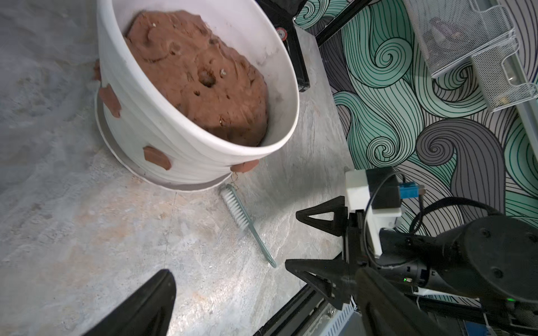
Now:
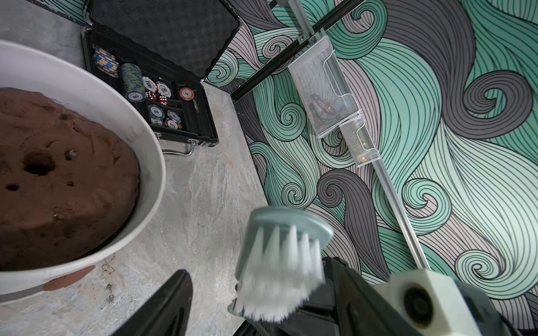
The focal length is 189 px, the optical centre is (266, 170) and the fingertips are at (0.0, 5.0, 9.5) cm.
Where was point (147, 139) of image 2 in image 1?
[280, 58]
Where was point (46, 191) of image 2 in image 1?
[215, 99]
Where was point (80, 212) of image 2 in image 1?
[234, 122]
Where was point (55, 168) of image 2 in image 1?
[216, 83]
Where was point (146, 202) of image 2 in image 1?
[282, 120]
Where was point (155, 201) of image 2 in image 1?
[295, 117]
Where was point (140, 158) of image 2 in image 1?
[269, 81]
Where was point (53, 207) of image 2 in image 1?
[220, 114]
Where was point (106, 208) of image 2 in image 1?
[249, 123]
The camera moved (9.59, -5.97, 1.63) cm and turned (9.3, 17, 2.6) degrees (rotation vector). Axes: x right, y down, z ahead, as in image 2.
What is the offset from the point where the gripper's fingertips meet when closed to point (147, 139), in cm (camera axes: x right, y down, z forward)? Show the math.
Match in image 1: (280, 58)
Lens distortion: small
Without the rotation = (280, 58) rotated by (-9.3, -17, -2.6) degrees = (220, 95)
Shift in x = 220 − 147 = 73 px
Pixels from centre = 220 − 266 = -46 px
Depth = (focal length × move right − pixels from centre × move ahead) / shift = (189 × 9.59 − (-46) × 1.63) / 73 = (1812.51 − (-74.98)) / 73 = 1887.49 / 73 = 25.9 cm
Right of the camera ≈ -16.3 cm
Down from the camera ≈ -4.0 cm
From the fingertips = (right, down, depth) − fingertips = (-16.3, -4.0, 25.9) − (0.0, 5.0, 9.5) = (-16.3, -9.0, 16.4) cm
Between the fingers? no
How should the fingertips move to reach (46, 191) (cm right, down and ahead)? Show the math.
Match in image 1: (215, 99)
Lens distortion: small
Without the rotation = (215, 99) rotated by (-9.3, -17, -2.6) degrees = (149, 129)
Shift in x = 149 − 46 = 103 px
Pixels from centre = 149 − 266 = -117 px
Depth = (focal length × move right − pixels from centre × move ahead) / shift = (189 × 9.59 − (-117) × 1.63) / 103 = (1812.51 − (-190.71)) / 103 = 2003.22 / 103 = 19.4 cm
Right of the camera ≈ -22.7 cm
Down from the camera ≈ 2.0 cm
From the fingertips = (right, down, depth) − fingertips = (-22.7, 2.0, 19.4) − (0.0, 5.0, 9.5) = (-22.7, -3.0, 9.9) cm
Between the fingers? no
